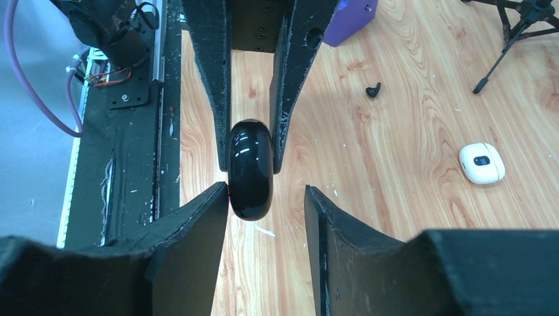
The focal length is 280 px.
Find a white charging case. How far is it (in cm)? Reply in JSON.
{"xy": [482, 164], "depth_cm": 35.1}
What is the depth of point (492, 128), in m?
0.39
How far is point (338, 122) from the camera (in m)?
0.41
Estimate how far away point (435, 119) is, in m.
0.40
